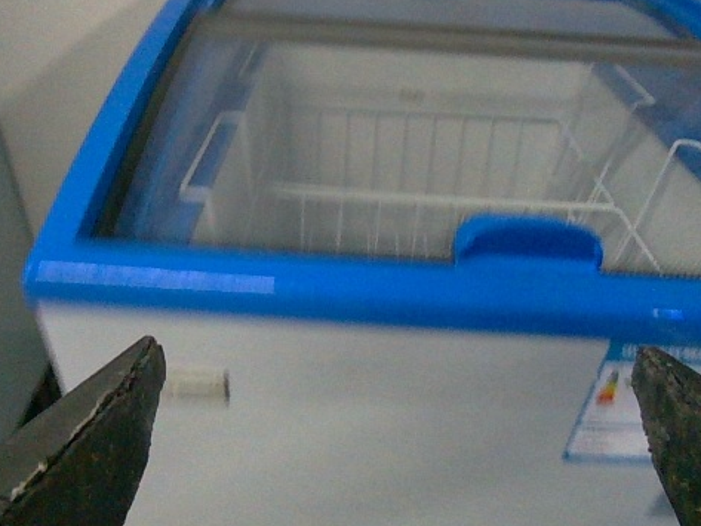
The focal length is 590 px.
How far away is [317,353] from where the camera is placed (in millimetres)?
322

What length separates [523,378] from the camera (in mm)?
331

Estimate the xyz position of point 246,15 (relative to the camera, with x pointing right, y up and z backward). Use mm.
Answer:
(-95, 226, -529)

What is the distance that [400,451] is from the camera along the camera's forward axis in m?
0.369

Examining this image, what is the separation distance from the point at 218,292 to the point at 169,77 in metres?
0.222

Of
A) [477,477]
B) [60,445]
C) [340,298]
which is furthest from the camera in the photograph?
[477,477]

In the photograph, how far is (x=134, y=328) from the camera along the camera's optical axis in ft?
1.034

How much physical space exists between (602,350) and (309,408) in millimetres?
166

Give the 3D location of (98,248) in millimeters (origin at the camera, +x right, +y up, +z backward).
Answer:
(-132, 8, -307)

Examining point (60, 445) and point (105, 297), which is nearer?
point (60, 445)

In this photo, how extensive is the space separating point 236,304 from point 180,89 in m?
0.222

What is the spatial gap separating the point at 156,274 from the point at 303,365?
0.093 m

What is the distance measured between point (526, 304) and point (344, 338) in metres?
0.095

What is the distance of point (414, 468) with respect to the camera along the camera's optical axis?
14.93 inches

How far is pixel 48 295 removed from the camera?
0.982ft

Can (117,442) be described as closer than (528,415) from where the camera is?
Yes

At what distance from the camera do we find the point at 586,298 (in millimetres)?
304

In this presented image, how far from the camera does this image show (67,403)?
0.080m

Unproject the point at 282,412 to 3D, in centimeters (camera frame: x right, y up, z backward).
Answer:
(-4.0, -8.8, -35.1)

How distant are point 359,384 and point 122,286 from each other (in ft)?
0.452

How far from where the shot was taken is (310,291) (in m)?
0.296

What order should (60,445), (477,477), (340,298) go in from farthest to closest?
1. (477,477)
2. (340,298)
3. (60,445)

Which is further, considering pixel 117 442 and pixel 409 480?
pixel 409 480
